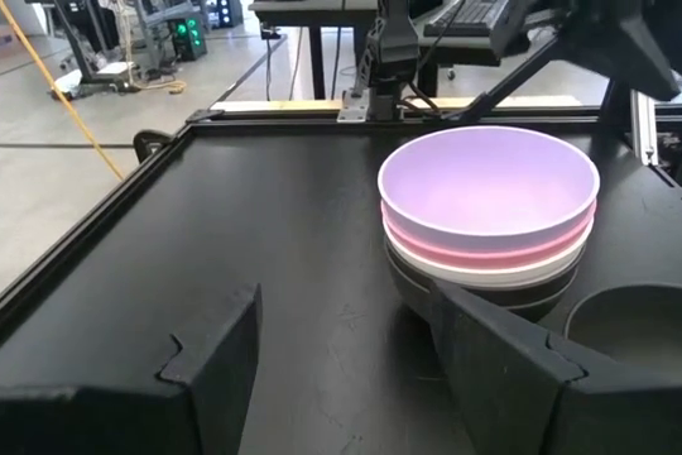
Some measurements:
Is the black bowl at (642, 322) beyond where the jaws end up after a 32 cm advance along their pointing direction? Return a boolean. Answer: False
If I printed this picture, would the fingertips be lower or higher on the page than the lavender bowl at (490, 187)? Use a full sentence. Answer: The fingertips are lower in the picture.
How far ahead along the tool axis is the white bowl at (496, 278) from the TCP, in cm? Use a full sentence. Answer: The forward distance from the fingertips along the approach axis to the white bowl at (496, 278) is 14.7 cm.
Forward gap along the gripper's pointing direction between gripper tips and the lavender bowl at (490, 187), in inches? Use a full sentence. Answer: The forward offset of the lavender bowl at (490, 187) from the gripper's fingertips along the tool axis is 9.8 in.
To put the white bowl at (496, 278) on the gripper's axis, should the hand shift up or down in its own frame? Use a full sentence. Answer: In the gripper frame, the vertical direction toward the white bowl at (496, 278) is down.
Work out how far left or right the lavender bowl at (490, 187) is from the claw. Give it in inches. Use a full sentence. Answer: The lateral move that lines the hand up with the lavender bowl at (490, 187) is 5.7 in to the right.
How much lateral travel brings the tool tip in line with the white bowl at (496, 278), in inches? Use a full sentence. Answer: Taken left-right from the claw, the white bowl at (496, 278) is located 4.4 in to the right.
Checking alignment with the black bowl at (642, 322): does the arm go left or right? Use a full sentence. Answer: Relative to the end effector, the black bowl at (642, 322) falls on the right.
